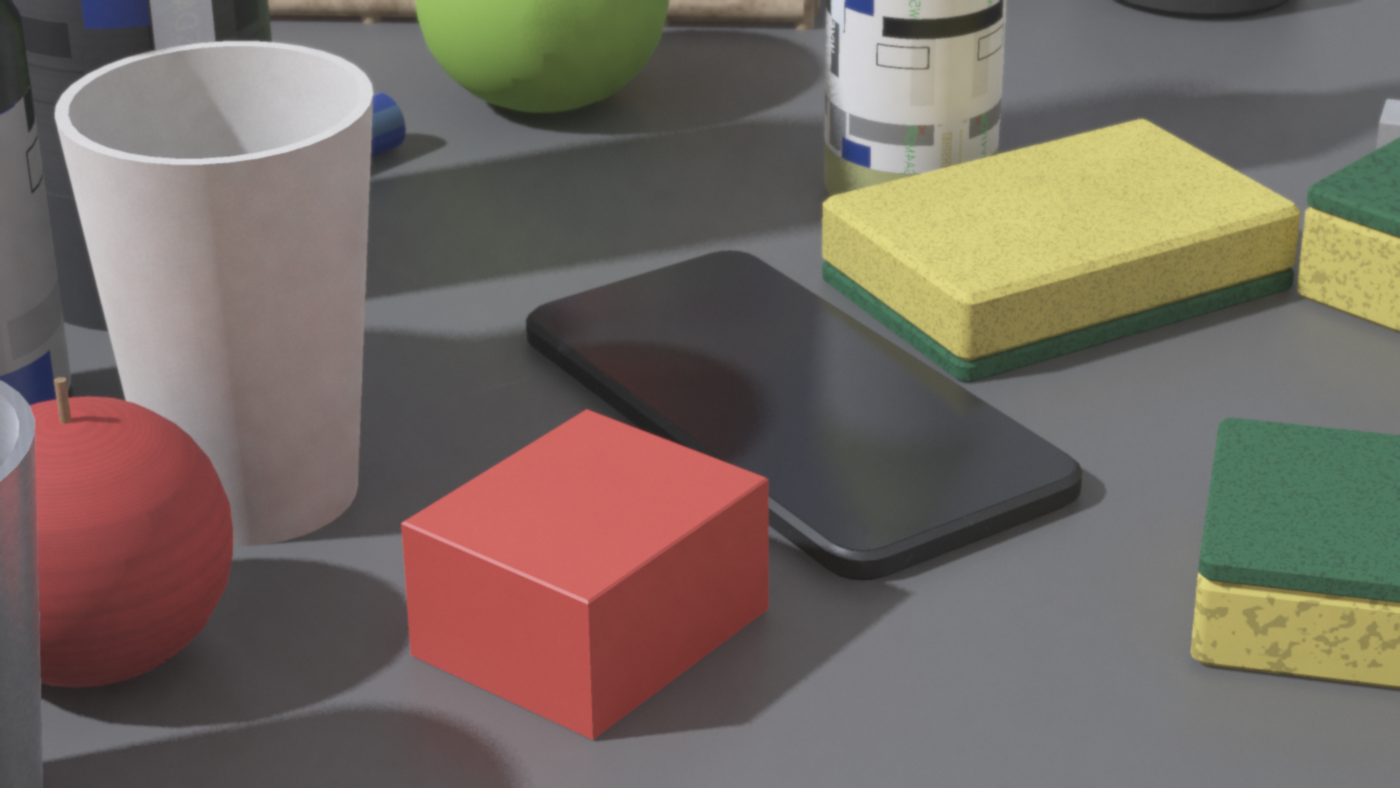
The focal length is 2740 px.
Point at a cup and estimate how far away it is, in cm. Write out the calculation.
Pixel: (235, 259)
Endpoints: (199, 44), (320, 527)
Span in pixels = sqrt((320 - 199)^2 + (527 - 44)^2) = 498 px
True span ≈ 12.1 cm
Distance = focal length * true span / span in pixels = 2740 * 12.1 / 498 = 66.6 cm
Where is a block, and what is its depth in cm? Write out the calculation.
Pixel: (587, 570)
Endpoints: (444, 670), (724, 462)
Span in pixels = sqrt((724 - 444)^2 + (670 - 462)^2) = 349 px
True span ≈ 7.9 cm
Distance = focal length * true span / span in pixels = 2740 * 7.9 / 349 = 62.0 cm
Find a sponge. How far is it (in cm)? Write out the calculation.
Pixel: (1057, 247)
Endpoints: (852, 301), (1277, 195)
Span in pixels = sqrt((1277 - 852)^2 + (301 - 195)^2) = 438 px
True span ≈ 12.4 cm
Distance = focal length * true span / span in pixels = 2740 * 12.4 / 438 = 77.6 cm
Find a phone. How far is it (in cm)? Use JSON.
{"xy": [806, 411], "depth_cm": 70.2}
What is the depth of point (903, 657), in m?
0.62
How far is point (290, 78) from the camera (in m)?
0.66
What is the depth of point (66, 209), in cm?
74.7
